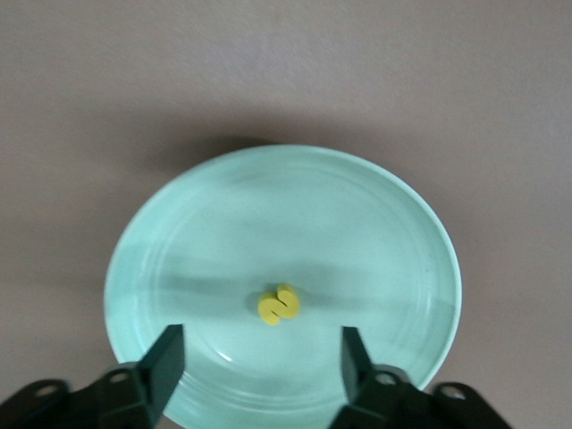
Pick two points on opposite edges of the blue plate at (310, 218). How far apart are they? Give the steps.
Real size ≈ 19.1 cm
Opposite edges: (105, 286), (460, 286)
Size in the image = 460 - 105 = 355 px
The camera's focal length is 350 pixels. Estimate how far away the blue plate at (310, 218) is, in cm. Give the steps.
Distance from the camera = focal length · real size / size in the image = 350 · 19.1 / 355 = 18.8 cm
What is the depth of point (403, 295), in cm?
21.1
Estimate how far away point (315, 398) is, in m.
0.233
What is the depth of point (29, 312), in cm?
21.4
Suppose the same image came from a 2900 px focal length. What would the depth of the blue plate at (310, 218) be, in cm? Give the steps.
Distance from the camera = focal length · real size / size in the image = 2900 · 19.1 / 355 = 156.0 cm
